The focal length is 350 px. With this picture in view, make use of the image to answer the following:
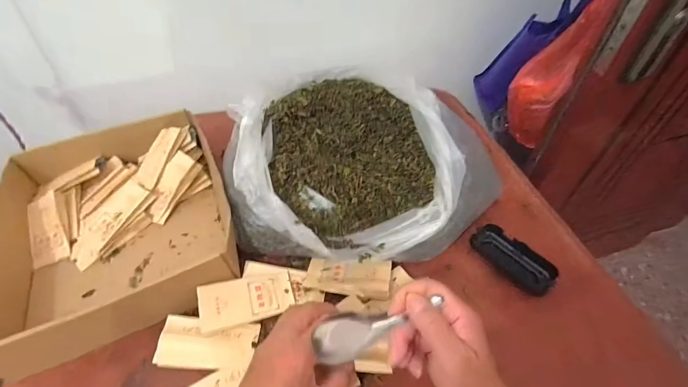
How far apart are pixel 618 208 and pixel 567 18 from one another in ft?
3.270

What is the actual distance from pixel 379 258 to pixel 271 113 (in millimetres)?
246

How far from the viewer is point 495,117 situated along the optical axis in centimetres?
81.7

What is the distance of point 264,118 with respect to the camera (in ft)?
1.580

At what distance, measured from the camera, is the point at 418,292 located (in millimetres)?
307

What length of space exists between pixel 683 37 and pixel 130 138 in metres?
0.912

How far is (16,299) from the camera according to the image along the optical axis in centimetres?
43.8

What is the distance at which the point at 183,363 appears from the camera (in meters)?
0.391

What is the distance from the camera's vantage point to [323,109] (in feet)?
1.746

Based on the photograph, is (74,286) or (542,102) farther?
(542,102)

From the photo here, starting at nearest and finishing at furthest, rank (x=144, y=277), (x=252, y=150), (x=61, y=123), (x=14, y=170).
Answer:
1. (x=252, y=150)
2. (x=144, y=277)
3. (x=14, y=170)
4. (x=61, y=123)

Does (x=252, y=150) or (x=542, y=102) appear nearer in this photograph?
(x=252, y=150)

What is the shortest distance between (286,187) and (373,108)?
0.616 ft

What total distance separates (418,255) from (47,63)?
72.9cm

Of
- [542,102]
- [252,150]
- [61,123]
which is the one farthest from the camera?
[61,123]

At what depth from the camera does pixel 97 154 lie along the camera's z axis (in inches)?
22.37

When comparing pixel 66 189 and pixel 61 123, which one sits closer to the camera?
pixel 66 189

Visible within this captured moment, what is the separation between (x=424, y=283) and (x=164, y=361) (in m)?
0.307

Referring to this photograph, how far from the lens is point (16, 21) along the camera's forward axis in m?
0.568

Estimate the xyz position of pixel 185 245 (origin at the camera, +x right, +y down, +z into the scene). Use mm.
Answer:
(-227, 75, 497)

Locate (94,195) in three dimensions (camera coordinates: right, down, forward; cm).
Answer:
(-39.0, 0.3, 54.2)

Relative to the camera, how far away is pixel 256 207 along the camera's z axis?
407mm

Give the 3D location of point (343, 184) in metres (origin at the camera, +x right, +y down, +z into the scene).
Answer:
(0.000, -0.012, 0.491)
